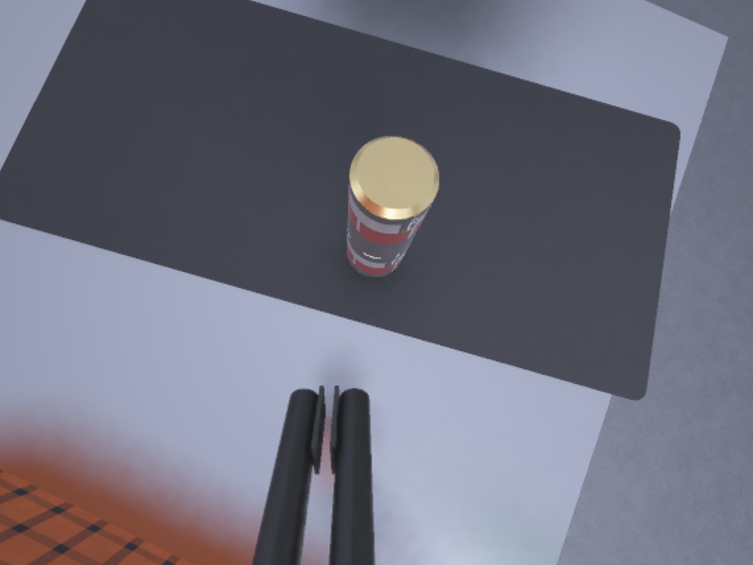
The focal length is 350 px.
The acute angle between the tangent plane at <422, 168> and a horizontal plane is 0°.
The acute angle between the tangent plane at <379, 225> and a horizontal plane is 90°.
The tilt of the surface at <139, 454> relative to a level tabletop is 0°.
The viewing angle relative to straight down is 16°.
